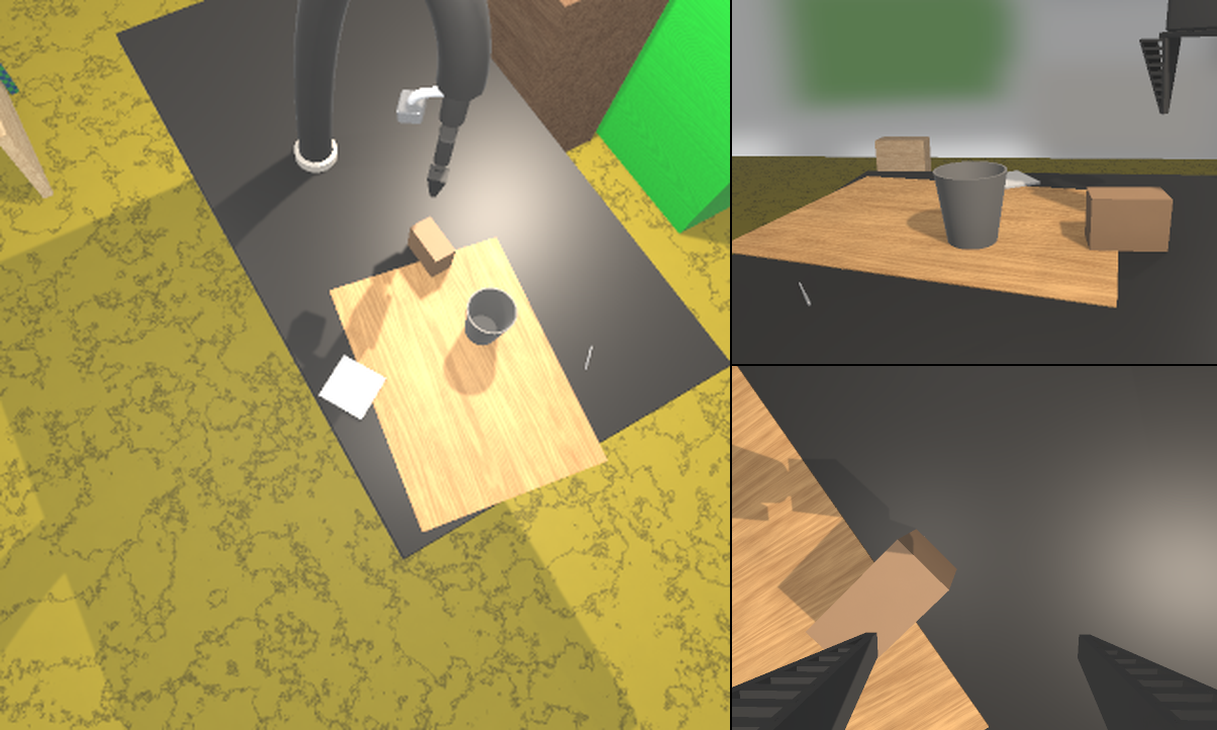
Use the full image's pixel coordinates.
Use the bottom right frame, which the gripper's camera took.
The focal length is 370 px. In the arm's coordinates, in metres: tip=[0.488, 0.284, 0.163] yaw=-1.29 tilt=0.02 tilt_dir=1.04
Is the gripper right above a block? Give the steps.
Block: at (888, 595)
Going straight down, the gripper lands at: (982, 564)
Offset right in the image ~ -0.061 m
Offset up in the image ~ -0.007 m
Image right, in the arm's axes = (cos(yaw), sin(yaw)) = (cos(-1.29), sin(-1.29)) = (0.277, -0.961)
Image up, in the arm's axes = (-sin(yaw), cos(yaw)) = (0.961, 0.277)
Move = offset right * image right + offset up * image up = -0.061 * (0.277, -0.961) + (-0.007) * (0.961, 0.277) = (-0.024, 0.057) m
New position = tip + move = (0.488, 0.284) + (-0.024, 0.057) = (0.464, 0.341) m
Distance to move = sqrt((-0.024)**2 + 0.057**2) = 0.062 m
Lined up (within 0.02 m)? 0.062 >= 0.02, so no
